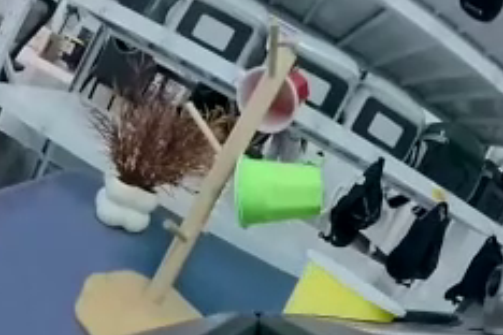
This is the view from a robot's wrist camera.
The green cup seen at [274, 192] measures 5.4 centimeters across.
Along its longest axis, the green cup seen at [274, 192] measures 7.8 centimeters.
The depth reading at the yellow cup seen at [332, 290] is 17.1 centimeters.
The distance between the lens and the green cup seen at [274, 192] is 29.1 centimeters.
